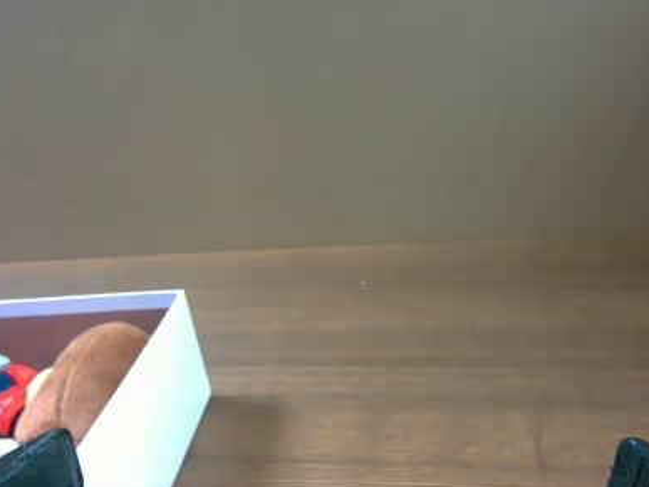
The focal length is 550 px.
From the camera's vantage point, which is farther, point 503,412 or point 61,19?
point 61,19

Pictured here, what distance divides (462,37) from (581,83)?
0.422 feet

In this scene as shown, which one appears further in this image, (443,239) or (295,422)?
(443,239)

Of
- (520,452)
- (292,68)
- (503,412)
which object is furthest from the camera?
(292,68)

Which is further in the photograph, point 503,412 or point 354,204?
point 354,204

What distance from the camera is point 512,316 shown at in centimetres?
46.7

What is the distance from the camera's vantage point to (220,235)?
2.180 ft

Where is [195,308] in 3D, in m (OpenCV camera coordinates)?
(-0.128, 0.064, 0.548)

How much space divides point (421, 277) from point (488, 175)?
0.141 meters

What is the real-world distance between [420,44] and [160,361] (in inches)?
15.43

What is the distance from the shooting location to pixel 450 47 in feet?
1.762

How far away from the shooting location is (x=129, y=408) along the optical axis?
11.32 inches

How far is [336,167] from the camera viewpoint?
23.93 inches

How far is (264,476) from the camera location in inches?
13.21

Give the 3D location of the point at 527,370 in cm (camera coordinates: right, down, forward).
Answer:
(15.3, 9.5, 39.7)

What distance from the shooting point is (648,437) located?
32.3 centimetres

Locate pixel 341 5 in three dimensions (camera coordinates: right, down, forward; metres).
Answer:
(0.017, -0.231, 0.535)

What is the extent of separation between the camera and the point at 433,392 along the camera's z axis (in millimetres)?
389

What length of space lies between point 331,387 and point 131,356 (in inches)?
5.76

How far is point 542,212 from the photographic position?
0.598 metres

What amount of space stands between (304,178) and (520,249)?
252 millimetres

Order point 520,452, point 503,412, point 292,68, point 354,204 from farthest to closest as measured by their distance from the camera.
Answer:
point 354,204, point 292,68, point 503,412, point 520,452

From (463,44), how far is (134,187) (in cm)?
40.0
